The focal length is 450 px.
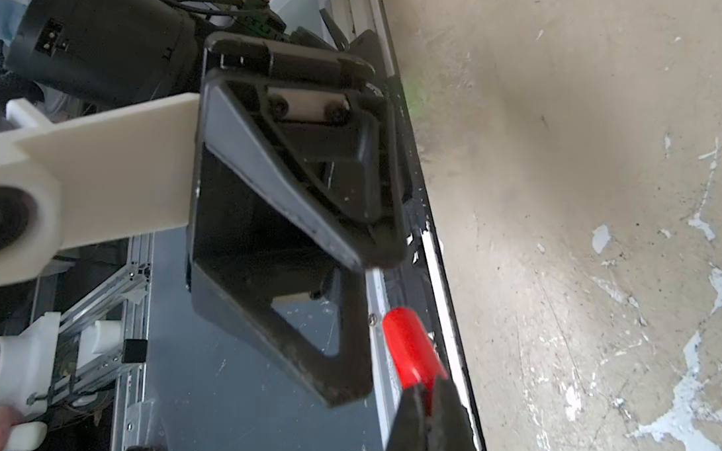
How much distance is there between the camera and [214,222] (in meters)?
0.173

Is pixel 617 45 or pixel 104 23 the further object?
pixel 617 45

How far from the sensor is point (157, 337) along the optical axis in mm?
697

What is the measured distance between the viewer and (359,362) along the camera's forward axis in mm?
143

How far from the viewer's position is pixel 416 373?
9.9 cm

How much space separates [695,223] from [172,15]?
12.06 inches

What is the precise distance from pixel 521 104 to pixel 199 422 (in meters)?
0.496

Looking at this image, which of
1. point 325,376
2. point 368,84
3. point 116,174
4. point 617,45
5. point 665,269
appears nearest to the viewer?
point 325,376

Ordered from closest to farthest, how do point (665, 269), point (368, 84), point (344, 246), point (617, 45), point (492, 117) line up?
point (344, 246), point (368, 84), point (665, 269), point (617, 45), point (492, 117)

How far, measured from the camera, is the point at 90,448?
0.866 m

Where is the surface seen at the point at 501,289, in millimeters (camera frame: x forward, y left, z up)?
(334, -108, -44)

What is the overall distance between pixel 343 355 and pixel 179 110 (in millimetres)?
96

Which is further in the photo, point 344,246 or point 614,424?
point 614,424

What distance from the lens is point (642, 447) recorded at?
25.8 cm

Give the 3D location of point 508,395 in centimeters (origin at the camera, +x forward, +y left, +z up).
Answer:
(32.1, -10.6, -11.0)

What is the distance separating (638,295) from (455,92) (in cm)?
21.7

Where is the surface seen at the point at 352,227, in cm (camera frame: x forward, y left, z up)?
(12.3, 0.1, 0.0)

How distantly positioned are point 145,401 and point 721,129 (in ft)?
2.377

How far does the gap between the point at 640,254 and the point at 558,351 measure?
0.082 metres

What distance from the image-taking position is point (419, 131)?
0.416 metres

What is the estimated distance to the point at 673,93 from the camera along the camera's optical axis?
261mm

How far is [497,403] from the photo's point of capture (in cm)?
32.6
